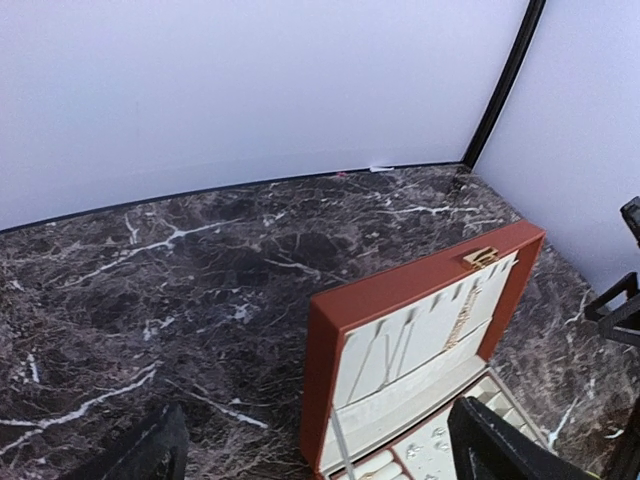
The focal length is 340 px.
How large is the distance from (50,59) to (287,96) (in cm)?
37.3

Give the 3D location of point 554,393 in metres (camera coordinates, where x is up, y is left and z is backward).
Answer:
(-0.224, -0.357, -0.383)

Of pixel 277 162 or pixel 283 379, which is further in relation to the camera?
pixel 277 162

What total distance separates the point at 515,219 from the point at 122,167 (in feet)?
2.676

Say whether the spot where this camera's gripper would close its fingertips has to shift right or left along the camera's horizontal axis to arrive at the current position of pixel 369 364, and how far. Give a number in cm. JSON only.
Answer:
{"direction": "right", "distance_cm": 3.7}

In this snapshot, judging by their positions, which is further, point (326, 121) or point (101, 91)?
point (326, 121)

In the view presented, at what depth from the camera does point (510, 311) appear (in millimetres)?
306

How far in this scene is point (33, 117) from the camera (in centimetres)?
34.5

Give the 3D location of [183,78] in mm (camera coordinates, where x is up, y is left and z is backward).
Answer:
(233, 183, -430)

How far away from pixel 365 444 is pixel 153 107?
0.495 metres

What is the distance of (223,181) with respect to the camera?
1.939 feet

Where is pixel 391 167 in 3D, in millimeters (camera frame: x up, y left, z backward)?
(174, -188, -783)

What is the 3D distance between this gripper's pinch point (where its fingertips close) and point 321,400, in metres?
0.107

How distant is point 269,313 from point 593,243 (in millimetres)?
767

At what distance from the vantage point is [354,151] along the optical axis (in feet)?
2.279

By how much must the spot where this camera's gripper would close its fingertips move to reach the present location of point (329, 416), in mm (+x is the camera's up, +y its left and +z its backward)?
(-55, -9, -104)

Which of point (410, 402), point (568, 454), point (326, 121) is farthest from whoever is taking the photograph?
point (326, 121)

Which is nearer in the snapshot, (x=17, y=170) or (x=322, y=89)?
(x=17, y=170)

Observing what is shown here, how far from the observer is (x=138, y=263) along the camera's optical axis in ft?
1.376

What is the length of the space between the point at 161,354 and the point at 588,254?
0.900 metres

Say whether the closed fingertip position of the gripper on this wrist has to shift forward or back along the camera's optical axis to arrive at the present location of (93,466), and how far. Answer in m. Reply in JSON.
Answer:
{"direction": "back", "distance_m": 0.039}

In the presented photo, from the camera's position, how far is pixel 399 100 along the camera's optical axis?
2.139 ft

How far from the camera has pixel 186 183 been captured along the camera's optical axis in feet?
1.824

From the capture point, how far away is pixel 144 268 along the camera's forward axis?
41.5cm

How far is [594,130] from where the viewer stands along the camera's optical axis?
0.576 metres

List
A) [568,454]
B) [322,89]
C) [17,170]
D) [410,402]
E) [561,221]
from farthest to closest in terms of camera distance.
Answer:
[561,221] > [322,89] > [17,170] > [568,454] > [410,402]

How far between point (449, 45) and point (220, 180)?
544mm
